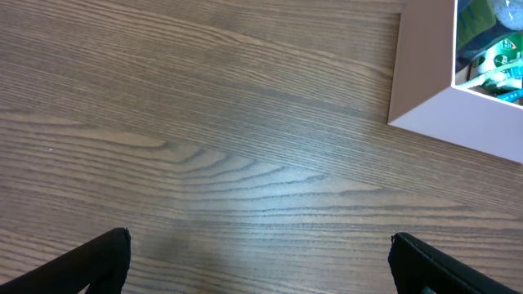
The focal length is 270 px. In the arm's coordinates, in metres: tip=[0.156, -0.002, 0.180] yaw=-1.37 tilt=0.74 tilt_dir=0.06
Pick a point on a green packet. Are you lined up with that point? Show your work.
Green packet: pixel (503, 52)
Spot straight below the gripper: (237, 229)
Offset right in the picture ≈ 0.343 m
Offset up in the picture ≈ 0.226 m
Picture right, in the arm's axes = (cos(yaw), sin(yaw)) = (cos(-1.37), sin(-1.37)) = (0.199, -0.980)
Picture up, in the arm's axes = (-sin(yaw), cos(yaw)) = (0.980, 0.199)
Move = offset right × picture right + offset up × picture up = 0.343 × (0.199, -0.980) + 0.226 × (0.980, 0.199) = (0.290, -0.291) m
Goal = tip + move = (0.156, -0.002) + (0.290, -0.291) = (0.446, -0.293) m
Length of the move = √(0.290² + (-0.291)²) = 0.411 m
Lined up (within 0.02 m)? 0.411 ≥ 0.02, so no
